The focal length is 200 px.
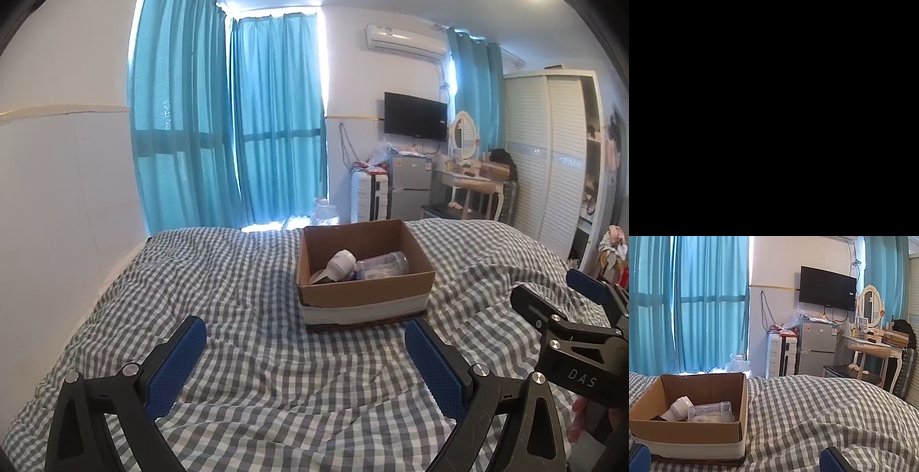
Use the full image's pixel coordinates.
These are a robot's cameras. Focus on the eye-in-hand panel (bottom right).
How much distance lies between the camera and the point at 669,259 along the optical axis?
2005 mm

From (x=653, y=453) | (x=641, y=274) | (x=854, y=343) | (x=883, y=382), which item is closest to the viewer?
(x=653, y=453)

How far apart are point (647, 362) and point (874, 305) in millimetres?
2730

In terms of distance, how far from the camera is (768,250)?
2.262 metres

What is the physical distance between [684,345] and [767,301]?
1166mm

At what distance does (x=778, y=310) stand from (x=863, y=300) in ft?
3.673

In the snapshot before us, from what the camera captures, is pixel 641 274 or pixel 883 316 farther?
pixel 883 316

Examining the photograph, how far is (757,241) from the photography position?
2228 mm

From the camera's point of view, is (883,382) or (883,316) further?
(883,316)

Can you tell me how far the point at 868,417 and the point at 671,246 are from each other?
260.8 centimetres

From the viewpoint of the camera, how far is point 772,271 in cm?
232.1

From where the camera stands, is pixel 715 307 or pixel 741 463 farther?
pixel 715 307

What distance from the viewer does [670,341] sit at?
224.3cm

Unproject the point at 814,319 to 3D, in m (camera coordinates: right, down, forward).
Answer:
(0.450, -0.384, 2.193)

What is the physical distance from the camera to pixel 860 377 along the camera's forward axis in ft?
5.007

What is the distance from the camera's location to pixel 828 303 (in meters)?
2.406

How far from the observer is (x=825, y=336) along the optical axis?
7.053 ft

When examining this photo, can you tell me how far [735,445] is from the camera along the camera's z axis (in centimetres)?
32.2

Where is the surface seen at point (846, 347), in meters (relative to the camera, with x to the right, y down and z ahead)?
(0.886, -0.099, 2.389)

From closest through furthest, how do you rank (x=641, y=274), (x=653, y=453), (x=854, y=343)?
(x=653, y=453)
(x=641, y=274)
(x=854, y=343)

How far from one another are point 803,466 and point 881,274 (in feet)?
9.386

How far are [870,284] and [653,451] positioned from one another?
9.294 ft

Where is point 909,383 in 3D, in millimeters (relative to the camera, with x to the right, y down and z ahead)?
(1883, 297, 2340)
